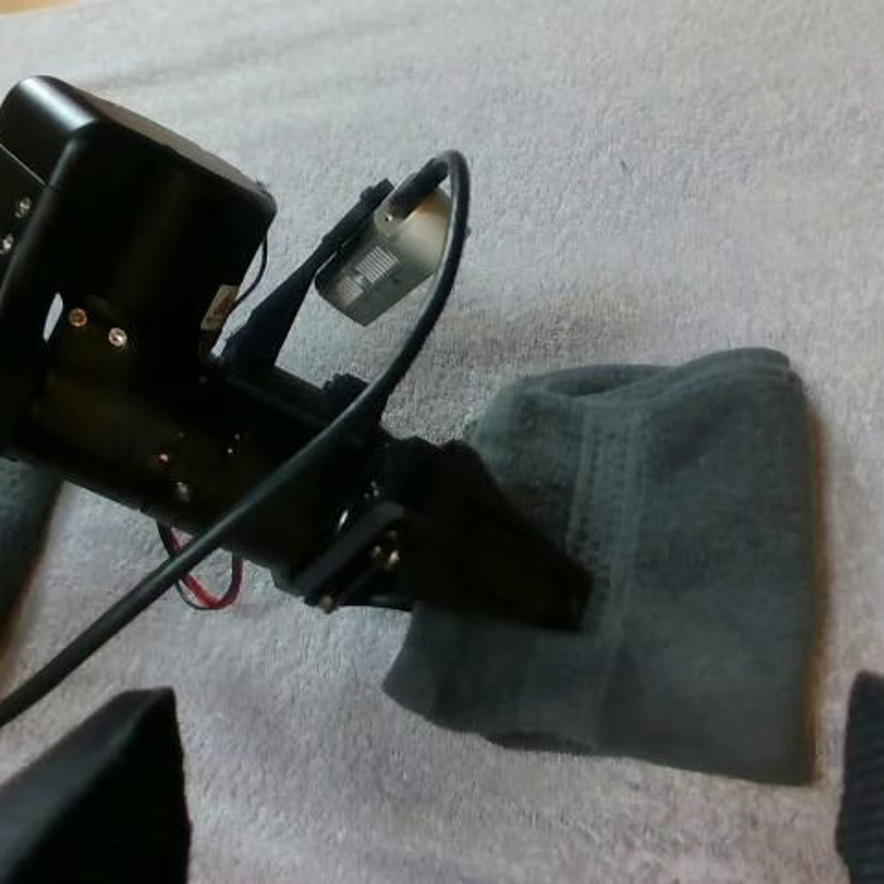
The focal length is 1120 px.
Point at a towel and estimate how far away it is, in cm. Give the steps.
Position in the image: (671, 571)
Edges: (595, 754), (648, 366)
Size in the image = sqrt((648 - 595)^2 + (754 - 366)^2) = 392 px
True size ≈ 14.5 cm
Depth = focal length * true size / size in the image = 1120 * 14.5 / 392 = 41.4 cm
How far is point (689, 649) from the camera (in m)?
0.376
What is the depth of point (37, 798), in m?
0.085
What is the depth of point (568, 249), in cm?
46.4
